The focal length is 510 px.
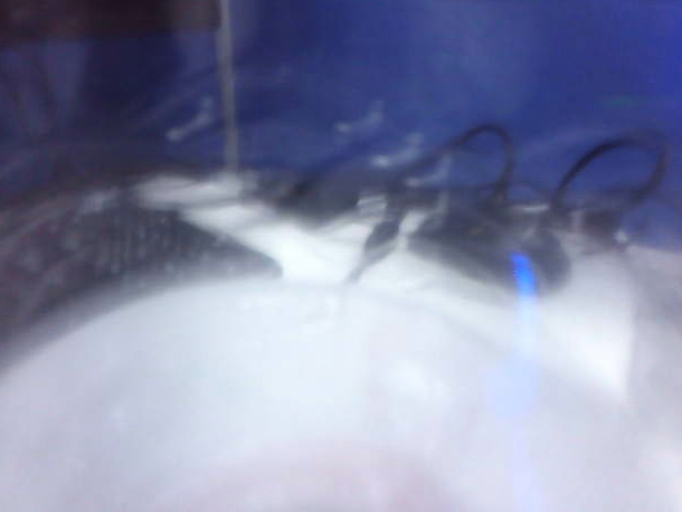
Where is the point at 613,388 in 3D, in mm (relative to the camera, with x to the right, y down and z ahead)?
(131, 64, 245)

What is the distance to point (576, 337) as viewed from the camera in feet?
0.910

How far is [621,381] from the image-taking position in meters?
0.250

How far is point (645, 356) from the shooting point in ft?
0.886

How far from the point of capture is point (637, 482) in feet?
0.668

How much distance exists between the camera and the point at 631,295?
0.318 metres

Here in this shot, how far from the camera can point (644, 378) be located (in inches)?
10.06

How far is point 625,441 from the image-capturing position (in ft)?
0.722

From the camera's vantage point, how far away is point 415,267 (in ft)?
1.085

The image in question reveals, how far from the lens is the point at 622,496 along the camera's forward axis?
196mm
